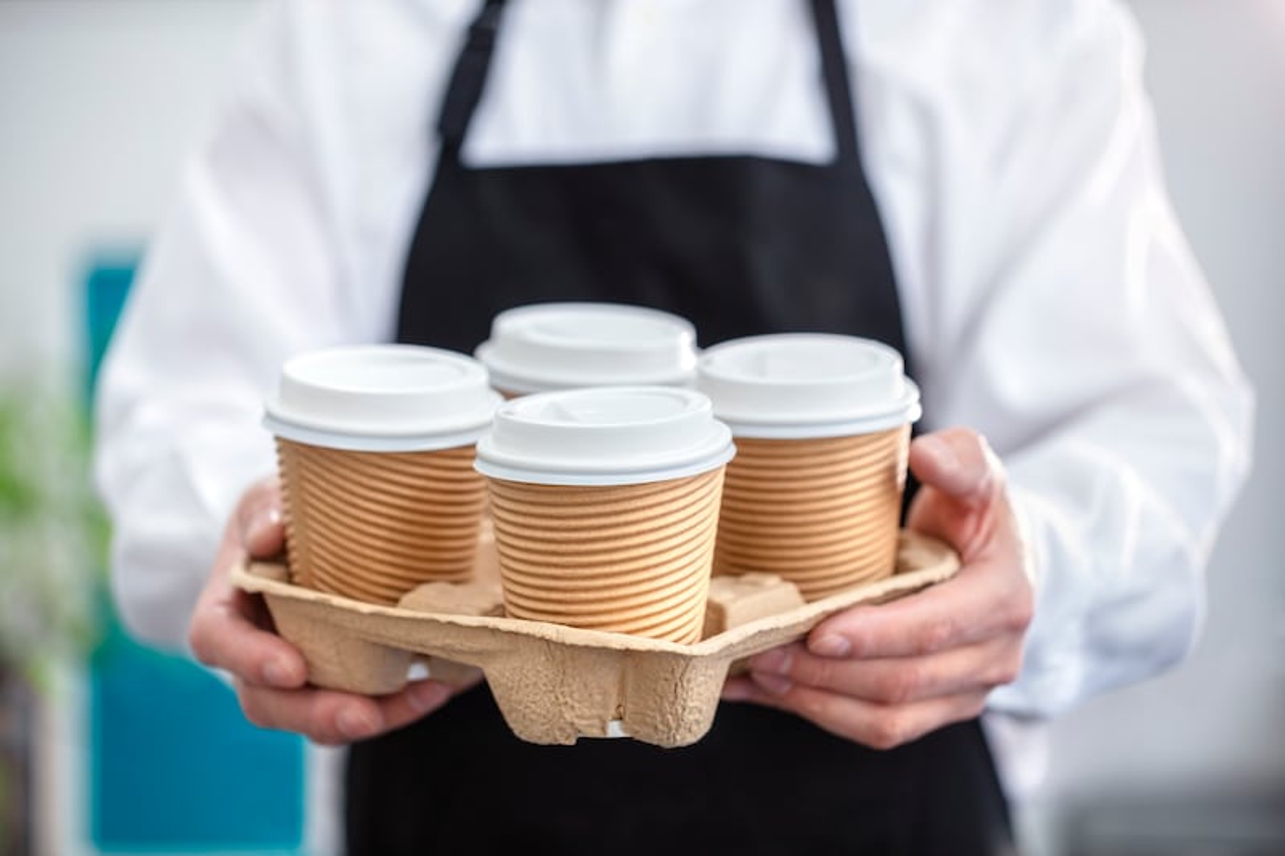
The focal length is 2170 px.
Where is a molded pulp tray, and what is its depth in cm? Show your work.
Location: (561, 654)
Edge pixels: (304, 654), (953, 570)
Apparent size = √((953 - 304)² + (654 - 570)²) = 654 px
Real size ≈ 23.8 cm
Distance from the camera = focal length × real size / apparent size = 2170 × 23.8 / 654 = 79.0 cm
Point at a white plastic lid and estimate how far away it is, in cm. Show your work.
Location: (606, 436)
Edge pixels: (477, 442), (728, 432)
Apparent size = √((728 - 477)² + (442 - 432)²) = 251 px
Real size ≈ 8.8 cm
Distance from the camera = focal length × real size / apparent size = 2170 × 8.8 / 251 = 76.1 cm
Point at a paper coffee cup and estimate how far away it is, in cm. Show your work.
Location: (811, 456)
Edge pixels: (805, 334), (818, 598)
Apparent size = √((818 - 805)² + (598 - 334)²) = 264 px
Real size ≈ 10.3 cm
Distance from the camera = focal length × real size / apparent size = 2170 × 10.3 / 264 = 84.7 cm
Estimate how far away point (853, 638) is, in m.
0.830
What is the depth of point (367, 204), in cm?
112.7
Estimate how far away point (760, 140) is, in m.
1.096
